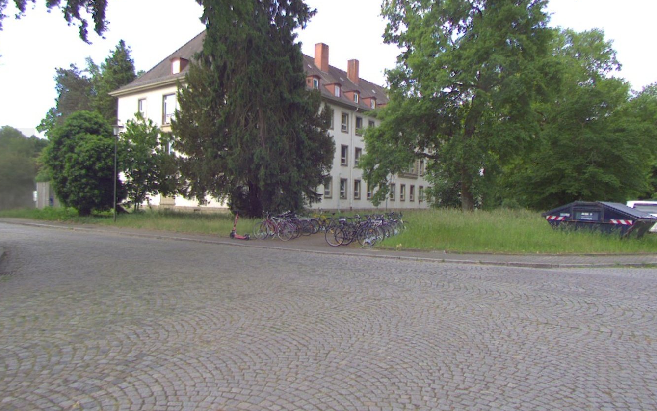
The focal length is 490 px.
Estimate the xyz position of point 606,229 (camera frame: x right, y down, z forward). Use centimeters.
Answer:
(998, 82, 1863)

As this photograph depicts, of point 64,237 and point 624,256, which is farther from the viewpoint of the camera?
point 64,237

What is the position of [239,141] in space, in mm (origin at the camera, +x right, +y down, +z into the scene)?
(-5748, -3963, 30809)

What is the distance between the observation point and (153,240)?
688 inches

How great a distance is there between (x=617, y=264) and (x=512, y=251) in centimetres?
285

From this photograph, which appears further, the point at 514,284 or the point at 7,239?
the point at 7,239

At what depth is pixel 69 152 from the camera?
92.0ft

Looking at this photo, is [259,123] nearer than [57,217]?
Yes

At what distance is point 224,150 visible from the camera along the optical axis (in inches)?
987

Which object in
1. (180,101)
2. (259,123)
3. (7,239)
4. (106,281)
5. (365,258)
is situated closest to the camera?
(106,281)

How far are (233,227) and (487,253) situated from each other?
9842 mm

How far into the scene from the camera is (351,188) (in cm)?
5431

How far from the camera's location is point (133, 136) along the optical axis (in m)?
31.6

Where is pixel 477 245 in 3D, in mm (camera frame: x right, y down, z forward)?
(4875, 1259, 16622)

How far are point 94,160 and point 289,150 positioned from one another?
473 inches

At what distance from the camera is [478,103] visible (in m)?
35.1

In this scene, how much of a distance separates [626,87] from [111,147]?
161 feet

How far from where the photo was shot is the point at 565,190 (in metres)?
48.8

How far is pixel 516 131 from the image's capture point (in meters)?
33.7

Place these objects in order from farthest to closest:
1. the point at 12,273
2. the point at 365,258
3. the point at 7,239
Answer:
the point at 7,239 > the point at 365,258 > the point at 12,273

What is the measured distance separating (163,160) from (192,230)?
9945 millimetres

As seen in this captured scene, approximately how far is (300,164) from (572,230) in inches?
531

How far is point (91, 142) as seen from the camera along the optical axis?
28084 mm
